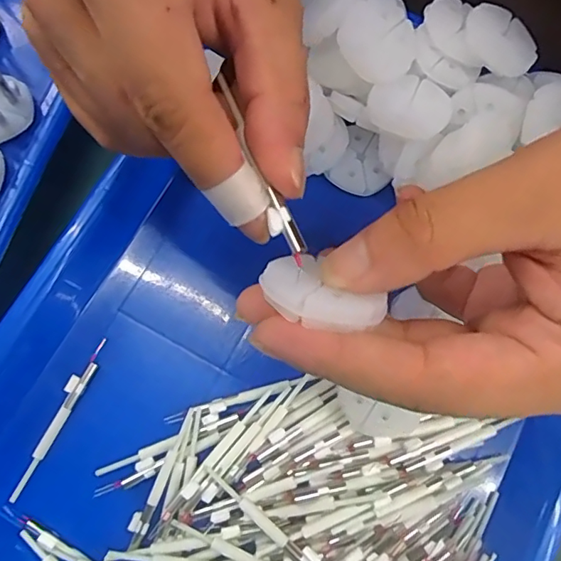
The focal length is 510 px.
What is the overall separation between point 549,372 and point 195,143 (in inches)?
4.30

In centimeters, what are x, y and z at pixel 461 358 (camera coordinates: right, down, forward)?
(4.6, 2.0, 13.0)

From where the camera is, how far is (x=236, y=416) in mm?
236

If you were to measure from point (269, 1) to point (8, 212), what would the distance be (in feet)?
0.520

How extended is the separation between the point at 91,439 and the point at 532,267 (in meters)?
0.199

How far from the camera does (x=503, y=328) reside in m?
0.139

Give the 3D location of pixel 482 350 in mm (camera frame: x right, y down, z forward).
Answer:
(51, 18, 131)

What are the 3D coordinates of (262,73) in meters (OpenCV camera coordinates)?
(-0.005, -0.062, 0.153)

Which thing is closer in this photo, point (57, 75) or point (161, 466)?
point (57, 75)

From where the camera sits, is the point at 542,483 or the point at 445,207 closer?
the point at 445,207

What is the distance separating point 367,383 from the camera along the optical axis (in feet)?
0.445

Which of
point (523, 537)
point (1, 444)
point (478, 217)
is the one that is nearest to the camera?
point (478, 217)

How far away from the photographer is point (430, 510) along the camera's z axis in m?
0.212

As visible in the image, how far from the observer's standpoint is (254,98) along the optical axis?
0.154 metres

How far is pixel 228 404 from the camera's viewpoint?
23.6 cm

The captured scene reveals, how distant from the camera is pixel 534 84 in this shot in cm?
25.6

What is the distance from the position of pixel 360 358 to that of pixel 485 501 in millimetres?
143

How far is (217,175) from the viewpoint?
0.147 m

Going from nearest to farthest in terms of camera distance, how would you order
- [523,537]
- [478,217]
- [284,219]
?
[478,217]
[284,219]
[523,537]

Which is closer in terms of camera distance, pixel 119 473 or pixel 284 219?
pixel 284 219

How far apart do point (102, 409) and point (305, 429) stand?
0.096 m

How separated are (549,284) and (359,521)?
0.131m

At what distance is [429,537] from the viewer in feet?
0.682
